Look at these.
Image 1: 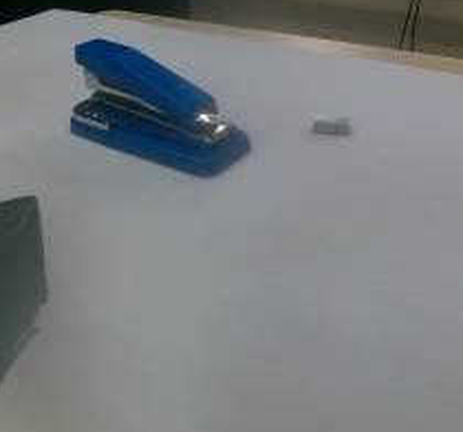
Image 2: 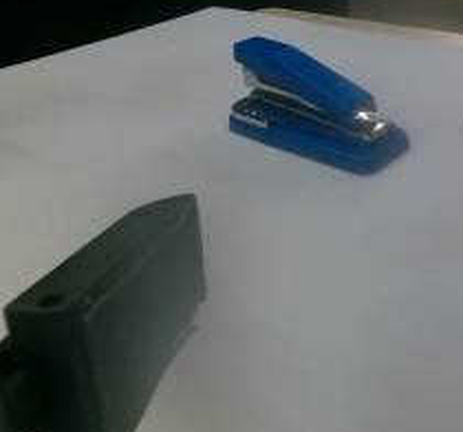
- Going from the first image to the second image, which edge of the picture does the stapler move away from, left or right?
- Left.
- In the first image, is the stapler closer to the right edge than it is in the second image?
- No.
